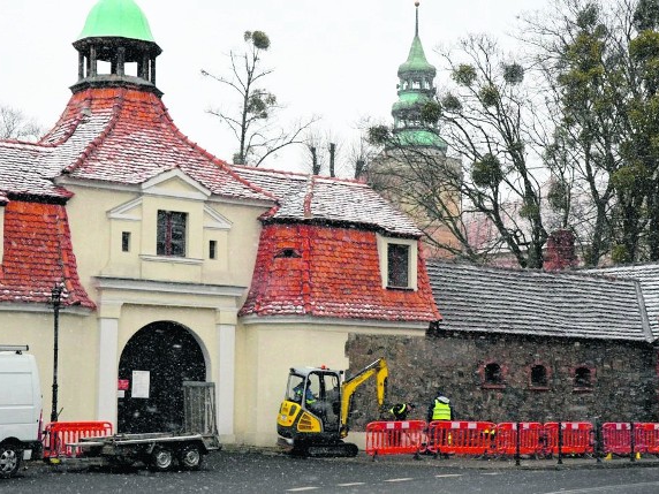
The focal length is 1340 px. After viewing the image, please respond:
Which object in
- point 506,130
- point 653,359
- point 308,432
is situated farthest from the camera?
point 506,130

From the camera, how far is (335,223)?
36.2 metres

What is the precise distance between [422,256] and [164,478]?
1448 centimetres

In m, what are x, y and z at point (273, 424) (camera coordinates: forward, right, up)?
(34.67, -1.44, -4.58)

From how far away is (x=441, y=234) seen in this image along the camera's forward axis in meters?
79.4

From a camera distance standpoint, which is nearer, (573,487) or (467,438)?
(573,487)

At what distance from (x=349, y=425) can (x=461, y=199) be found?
81.7ft

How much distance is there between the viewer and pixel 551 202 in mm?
56242

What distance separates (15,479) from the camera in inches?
989

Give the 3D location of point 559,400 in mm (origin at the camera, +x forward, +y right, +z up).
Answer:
(39542, 6783, -4522)

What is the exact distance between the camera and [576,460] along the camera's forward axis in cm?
3358

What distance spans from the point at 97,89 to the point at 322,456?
12.1 meters

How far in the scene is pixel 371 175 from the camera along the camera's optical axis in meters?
63.4

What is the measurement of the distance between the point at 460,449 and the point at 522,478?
560 centimetres

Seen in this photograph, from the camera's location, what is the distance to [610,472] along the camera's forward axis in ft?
98.2

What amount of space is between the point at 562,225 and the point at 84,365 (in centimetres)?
2923

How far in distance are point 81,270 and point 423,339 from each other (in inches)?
385

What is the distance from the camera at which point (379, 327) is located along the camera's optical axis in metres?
36.1

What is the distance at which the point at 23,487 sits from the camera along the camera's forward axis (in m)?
23.2

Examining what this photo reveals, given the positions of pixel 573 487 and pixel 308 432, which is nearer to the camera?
pixel 573 487

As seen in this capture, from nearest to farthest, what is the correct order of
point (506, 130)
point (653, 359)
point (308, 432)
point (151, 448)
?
1. point (151, 448)
2. point (308, 432)
3. point (653, 359)
4. point (506, 130)

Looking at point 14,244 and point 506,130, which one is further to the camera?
point 506,130

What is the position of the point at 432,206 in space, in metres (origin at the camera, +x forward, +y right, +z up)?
(58.69, 4.51, 1.76)
